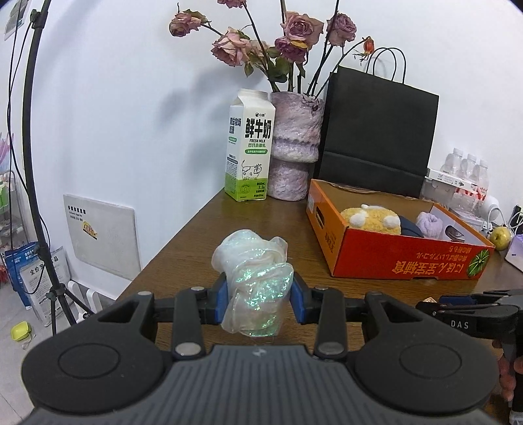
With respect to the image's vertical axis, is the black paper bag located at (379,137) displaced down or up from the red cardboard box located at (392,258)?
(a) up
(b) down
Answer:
a
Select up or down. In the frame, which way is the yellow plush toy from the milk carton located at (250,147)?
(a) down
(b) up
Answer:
a
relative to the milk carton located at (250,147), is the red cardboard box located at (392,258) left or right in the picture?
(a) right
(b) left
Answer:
a
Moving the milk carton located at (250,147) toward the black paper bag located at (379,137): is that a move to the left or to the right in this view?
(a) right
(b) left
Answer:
a
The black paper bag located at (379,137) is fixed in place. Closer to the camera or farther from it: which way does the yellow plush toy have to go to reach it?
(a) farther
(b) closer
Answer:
a
